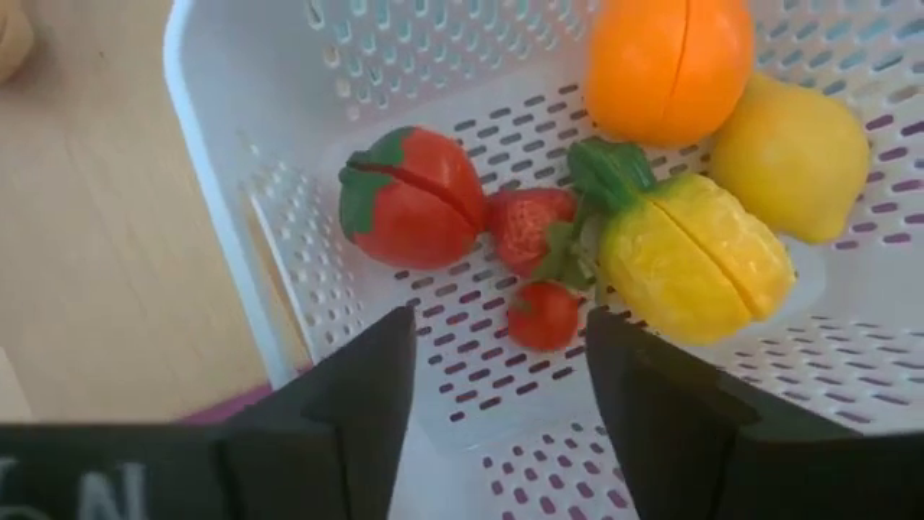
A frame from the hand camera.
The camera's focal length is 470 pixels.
The Euclidean distance from the gripper fingertips to the tomato at <412, 202> is 1.9 inches.
The Euclidean distance from the gripper fingertips to the strawberry at <527, 230> is 1.9 inches.
The Euclidean distance from the gripper fingertips to the lemon at <793, 152> is 4.5 inches.
